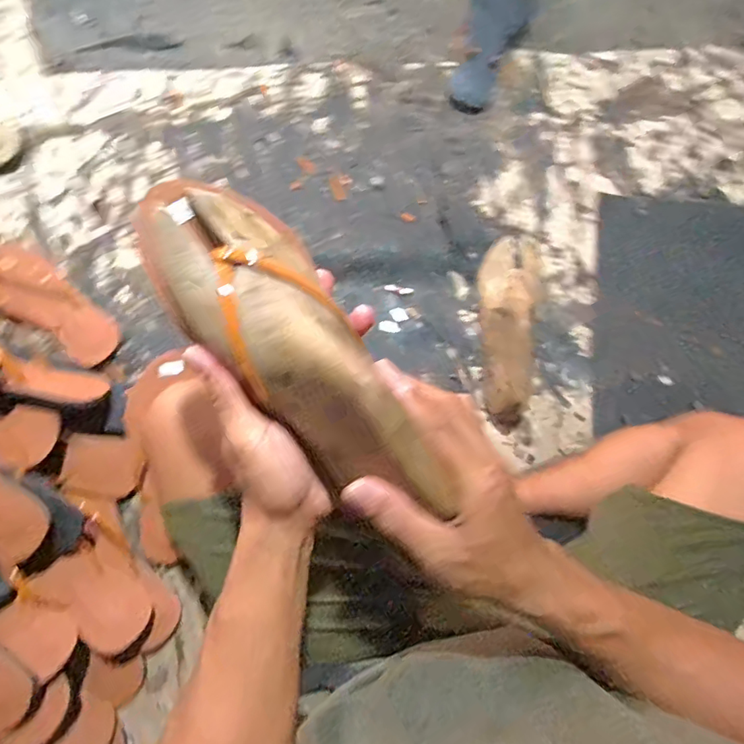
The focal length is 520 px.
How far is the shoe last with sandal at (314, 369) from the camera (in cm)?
30.5
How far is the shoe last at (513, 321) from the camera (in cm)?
66.5
